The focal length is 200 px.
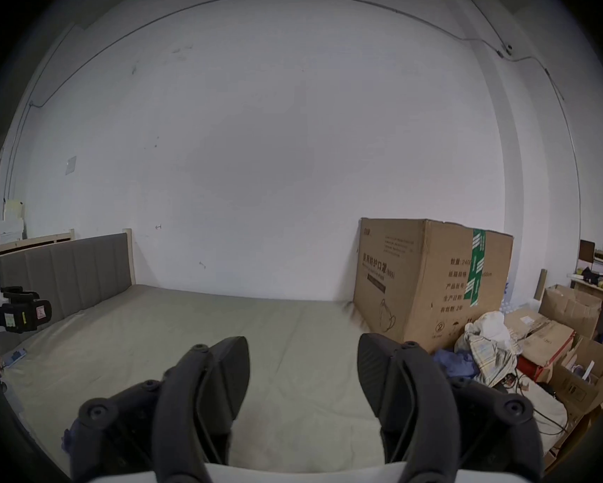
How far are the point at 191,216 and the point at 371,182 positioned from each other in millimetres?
1090

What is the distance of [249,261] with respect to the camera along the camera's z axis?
3.682 feet

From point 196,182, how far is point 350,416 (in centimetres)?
128.9

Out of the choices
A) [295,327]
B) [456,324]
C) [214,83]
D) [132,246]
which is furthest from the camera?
[132,246]

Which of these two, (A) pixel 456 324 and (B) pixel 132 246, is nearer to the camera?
(A) pixel 456 324

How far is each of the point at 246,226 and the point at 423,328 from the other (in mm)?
983

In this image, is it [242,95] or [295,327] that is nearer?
[295,327]

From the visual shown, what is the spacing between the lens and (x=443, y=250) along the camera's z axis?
0.513 m

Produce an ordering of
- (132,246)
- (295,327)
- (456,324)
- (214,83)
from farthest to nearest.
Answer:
(132,246) > (214,83) > (295,327) > (456,324)

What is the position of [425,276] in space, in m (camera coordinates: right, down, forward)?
(0.373, 0.104, 0.522)

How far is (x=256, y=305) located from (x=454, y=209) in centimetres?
144.1

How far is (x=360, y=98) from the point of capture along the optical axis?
103.1 cm

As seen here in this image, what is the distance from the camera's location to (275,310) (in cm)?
96.2

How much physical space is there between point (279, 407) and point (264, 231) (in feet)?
2.873

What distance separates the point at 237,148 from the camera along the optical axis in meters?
1.050

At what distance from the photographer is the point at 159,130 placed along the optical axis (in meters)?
1.004

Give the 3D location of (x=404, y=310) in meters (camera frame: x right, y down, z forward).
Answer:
(0.341, 0.227, 0.581)

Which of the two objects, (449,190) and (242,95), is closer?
(242,95)

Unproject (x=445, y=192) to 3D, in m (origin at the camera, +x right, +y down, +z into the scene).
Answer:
(0.983, -0.345, 1.118)

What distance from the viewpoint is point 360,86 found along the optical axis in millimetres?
1019

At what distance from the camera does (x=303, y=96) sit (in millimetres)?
1023

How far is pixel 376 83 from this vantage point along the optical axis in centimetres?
101.6

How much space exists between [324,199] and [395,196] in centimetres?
44.7
